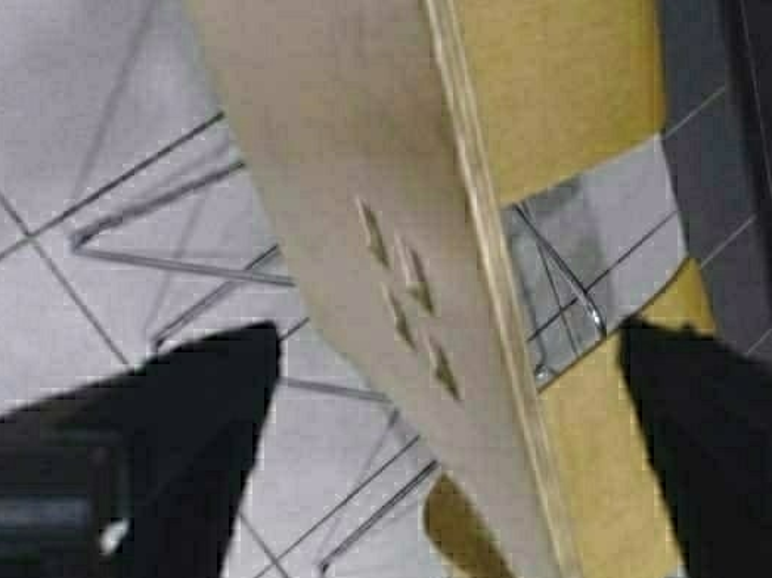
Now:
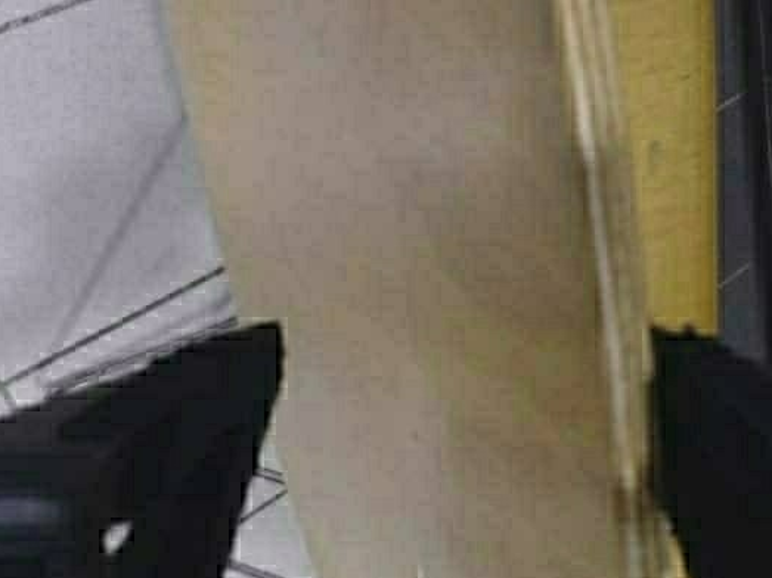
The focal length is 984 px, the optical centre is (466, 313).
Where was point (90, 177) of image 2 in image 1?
[87, 37]
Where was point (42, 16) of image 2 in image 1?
out of view
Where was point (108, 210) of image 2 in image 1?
[107, 66]
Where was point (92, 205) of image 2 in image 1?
[92, 63]
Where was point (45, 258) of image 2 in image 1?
[57, 116]
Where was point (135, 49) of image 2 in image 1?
out of view
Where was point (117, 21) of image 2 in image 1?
out of view
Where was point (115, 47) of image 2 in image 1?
out of view
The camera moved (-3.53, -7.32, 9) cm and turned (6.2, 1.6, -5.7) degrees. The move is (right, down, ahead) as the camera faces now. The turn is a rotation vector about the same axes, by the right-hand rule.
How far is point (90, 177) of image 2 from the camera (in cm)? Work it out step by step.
In image 1: (87, 37)
Lens distortion: small
Without the rotation = (87, 37) rotated by (-6.2, -1.6, 5.7) degrees = (89, 110)
Disparity in y = 110 - 177 = -67 px
Pixels from centre = 110 - 313 = -203 px
Depth = (focal length · move down - pixels from centre · move ahead) / disparity = (984 · (-7.32) - (-203) · 9) / (-67) = (-7202.88 - (-1827)) / (-67) = -5375.88 / (-67) = 80.2 cm
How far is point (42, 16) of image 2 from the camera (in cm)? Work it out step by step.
In image 1: out of view, so can't triangulate
Depth ≈ 75.0 cm
